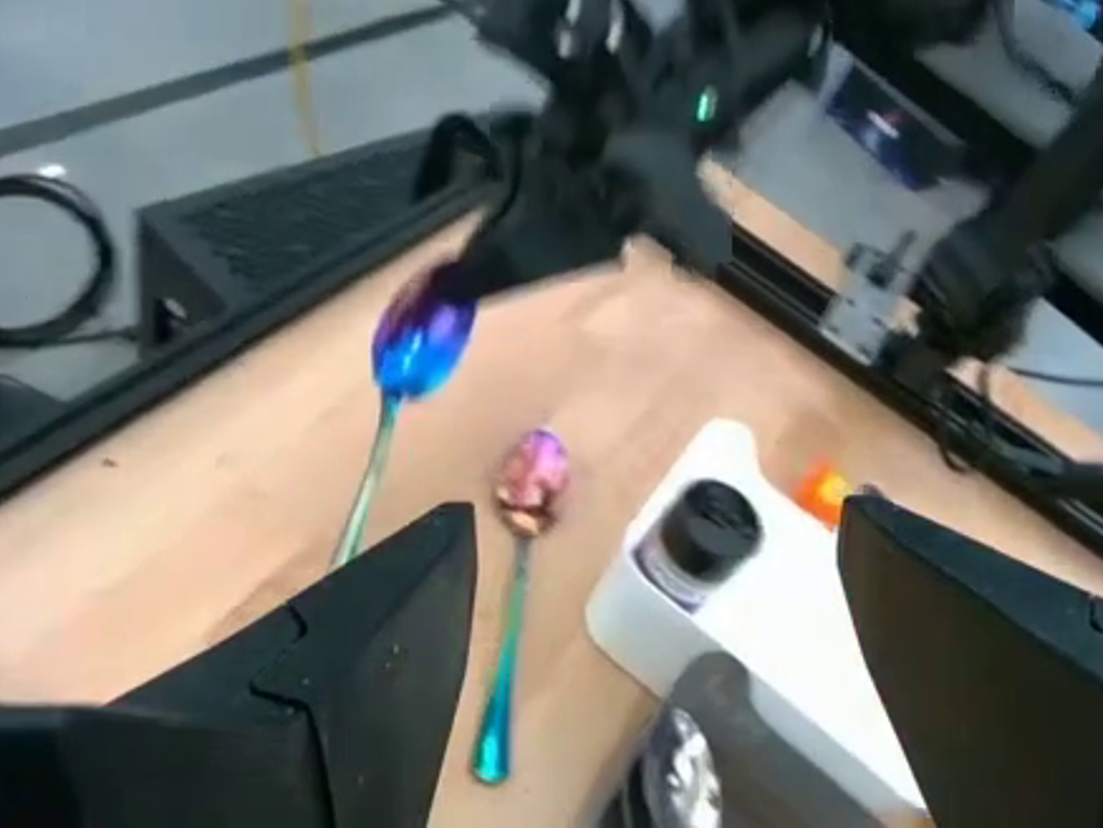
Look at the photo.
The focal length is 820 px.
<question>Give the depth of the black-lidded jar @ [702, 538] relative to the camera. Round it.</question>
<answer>Roughly 38 centimeters</answer>
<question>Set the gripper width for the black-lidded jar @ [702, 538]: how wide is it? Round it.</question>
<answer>Roughly 4 centimeters</answer>
